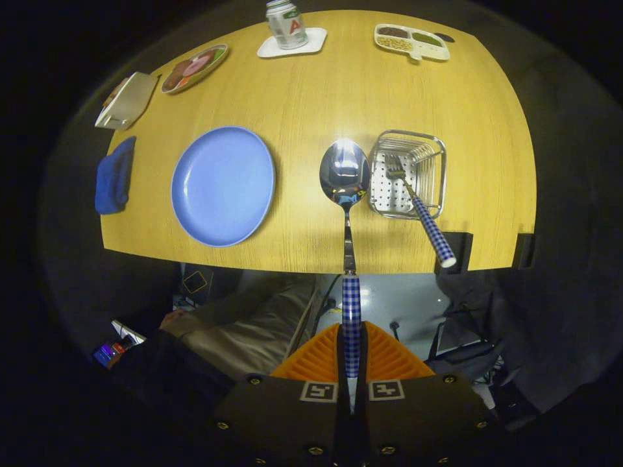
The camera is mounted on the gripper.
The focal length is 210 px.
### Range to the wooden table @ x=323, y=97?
27.6 cm

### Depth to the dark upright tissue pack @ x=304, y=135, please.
not in view

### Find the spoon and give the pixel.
x=345, y=194

